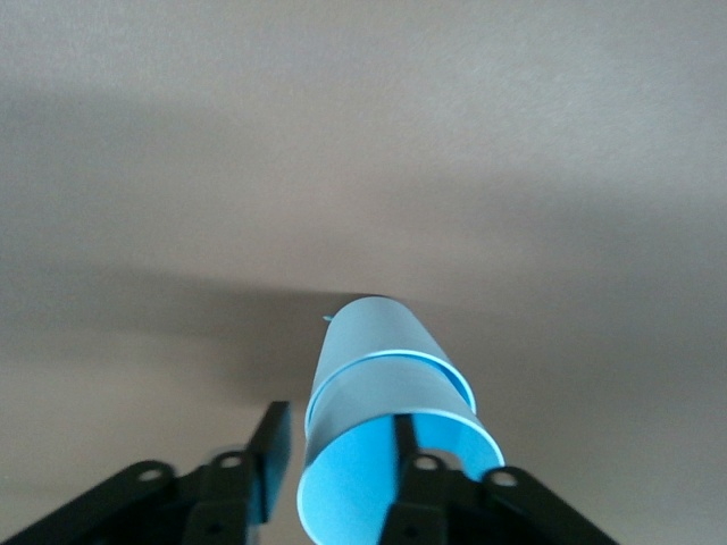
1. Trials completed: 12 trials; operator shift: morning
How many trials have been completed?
12 trials have been completed.
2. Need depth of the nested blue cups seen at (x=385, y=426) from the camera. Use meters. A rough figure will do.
0.15 m
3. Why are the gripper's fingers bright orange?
The gripper's fingers are not orange; they are black.
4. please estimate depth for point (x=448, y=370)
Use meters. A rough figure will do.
0.19 m
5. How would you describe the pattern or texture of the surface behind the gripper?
It is plain and finely grained, with soft shadows across it.
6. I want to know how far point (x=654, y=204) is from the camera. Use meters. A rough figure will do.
0.25 m
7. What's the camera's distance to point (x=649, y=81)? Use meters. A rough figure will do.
0.23 m
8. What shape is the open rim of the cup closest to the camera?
Round
